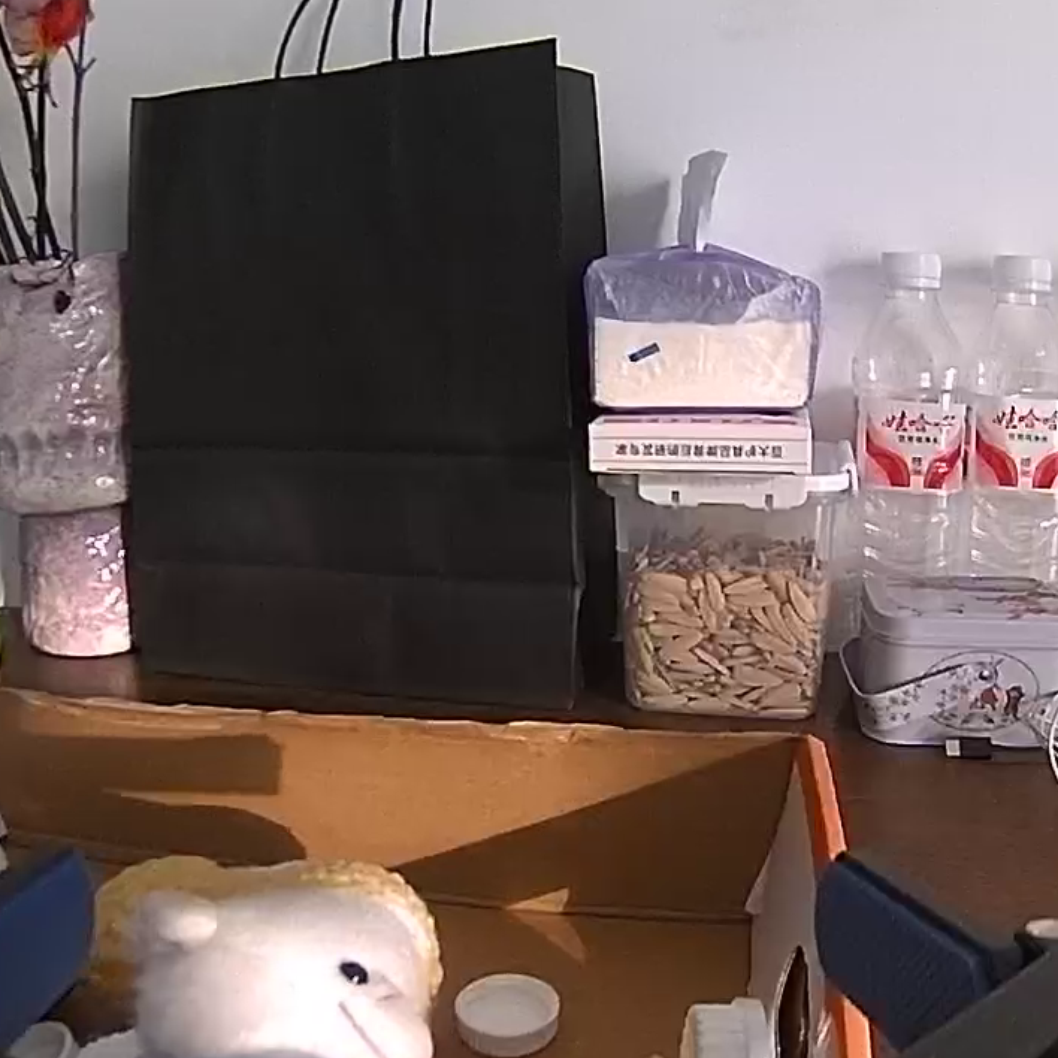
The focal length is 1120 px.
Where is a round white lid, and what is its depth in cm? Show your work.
Location: (501, 1010)
Opposite edges: (455, 1015), (558, 1015)
Apparent size = 558 - 455 = 103 px
True size: about 3.0 cm
Depth = focal length * true size / apparent size = 1120 * 3.0 / 103 = 32.6 cm
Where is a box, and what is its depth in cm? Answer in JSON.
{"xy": [949, 653], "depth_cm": 47.1}
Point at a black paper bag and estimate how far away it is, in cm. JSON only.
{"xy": [368, 498], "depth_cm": 56.4}
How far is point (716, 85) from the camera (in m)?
0.551
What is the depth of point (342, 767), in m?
0.375
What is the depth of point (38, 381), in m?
0.595
